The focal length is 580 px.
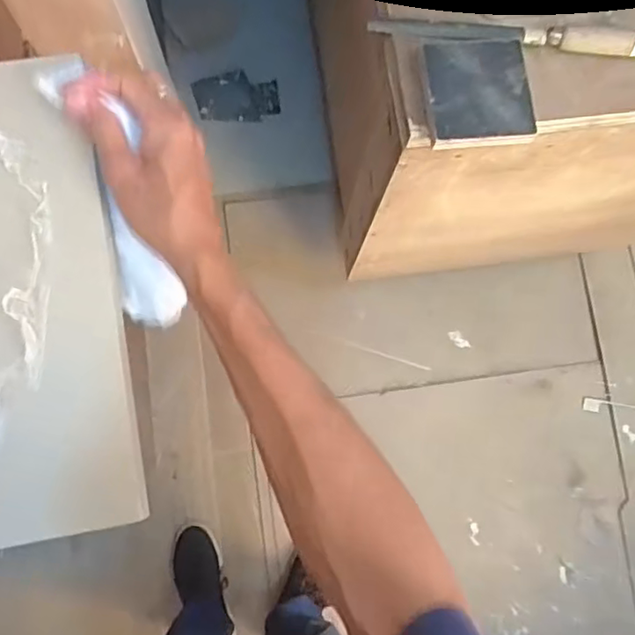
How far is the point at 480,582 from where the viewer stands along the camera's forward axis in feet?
4.345

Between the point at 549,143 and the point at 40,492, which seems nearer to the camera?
the point at 40,492

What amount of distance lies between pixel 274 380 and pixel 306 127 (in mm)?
1284

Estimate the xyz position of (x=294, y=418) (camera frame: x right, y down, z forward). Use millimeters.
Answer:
(-14, 59, 343)

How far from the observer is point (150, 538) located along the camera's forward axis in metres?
1.322

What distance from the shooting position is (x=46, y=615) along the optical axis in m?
1.302

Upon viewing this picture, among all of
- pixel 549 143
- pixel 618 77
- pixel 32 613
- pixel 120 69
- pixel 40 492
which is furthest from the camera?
pixel 32 613

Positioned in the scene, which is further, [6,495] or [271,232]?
[271,232]

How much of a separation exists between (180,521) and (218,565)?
5.13 inches

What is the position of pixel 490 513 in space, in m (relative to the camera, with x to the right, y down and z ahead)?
(0.398, 0.451, 1.348)

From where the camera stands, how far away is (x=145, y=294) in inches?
17.08

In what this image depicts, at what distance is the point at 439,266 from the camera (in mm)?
1316

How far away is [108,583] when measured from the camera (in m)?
1.307

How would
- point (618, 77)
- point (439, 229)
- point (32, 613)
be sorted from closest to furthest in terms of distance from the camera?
point (618, 77), point (439, 229), point (32, 613)

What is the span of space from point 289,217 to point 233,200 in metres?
0.151

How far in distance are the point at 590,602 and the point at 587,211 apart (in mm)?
869

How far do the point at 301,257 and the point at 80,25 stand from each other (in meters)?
0.751

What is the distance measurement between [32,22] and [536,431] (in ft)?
4.135

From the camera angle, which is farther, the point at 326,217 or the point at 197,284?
the point at 326,217

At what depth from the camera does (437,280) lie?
136.8 cm

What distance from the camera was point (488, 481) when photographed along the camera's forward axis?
1.357 m

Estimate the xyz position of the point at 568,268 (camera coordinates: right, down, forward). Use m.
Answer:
(0.606, -0.118, 1.410)

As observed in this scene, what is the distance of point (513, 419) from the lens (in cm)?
137.7
